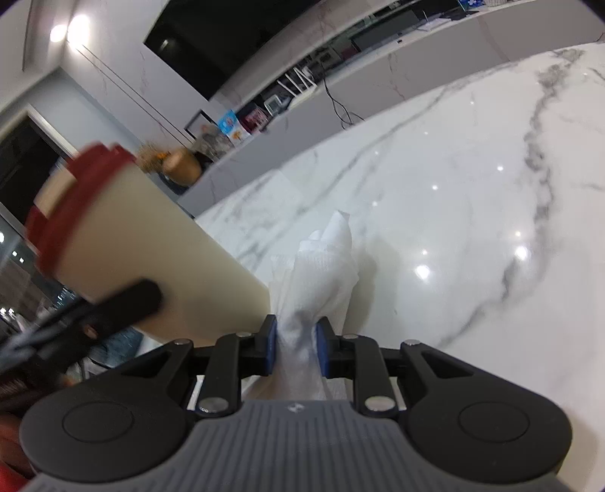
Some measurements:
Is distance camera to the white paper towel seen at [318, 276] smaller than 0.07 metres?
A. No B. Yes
A. No
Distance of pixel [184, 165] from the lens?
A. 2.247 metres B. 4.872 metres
A. 2.247 metres
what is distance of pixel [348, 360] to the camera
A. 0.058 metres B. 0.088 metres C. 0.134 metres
B. 0.088 metres
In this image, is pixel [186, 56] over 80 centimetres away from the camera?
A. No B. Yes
B. Yes
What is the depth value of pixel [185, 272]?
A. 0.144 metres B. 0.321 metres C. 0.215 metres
A. 0.144 metres
